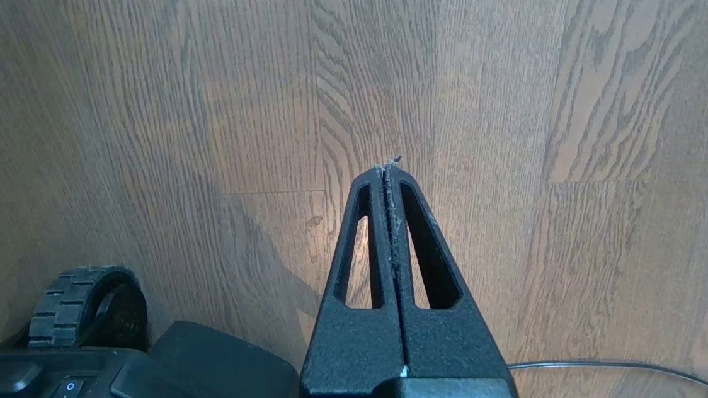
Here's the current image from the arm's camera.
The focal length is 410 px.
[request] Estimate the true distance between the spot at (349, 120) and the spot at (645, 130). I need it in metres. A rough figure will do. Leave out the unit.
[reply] 0.32
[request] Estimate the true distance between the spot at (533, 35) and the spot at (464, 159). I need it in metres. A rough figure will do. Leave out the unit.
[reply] 0.14
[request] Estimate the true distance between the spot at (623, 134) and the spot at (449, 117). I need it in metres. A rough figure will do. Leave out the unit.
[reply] 0.19
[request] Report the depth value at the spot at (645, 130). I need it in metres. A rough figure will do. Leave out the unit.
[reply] 0.43
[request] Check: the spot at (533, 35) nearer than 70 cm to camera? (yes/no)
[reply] yes
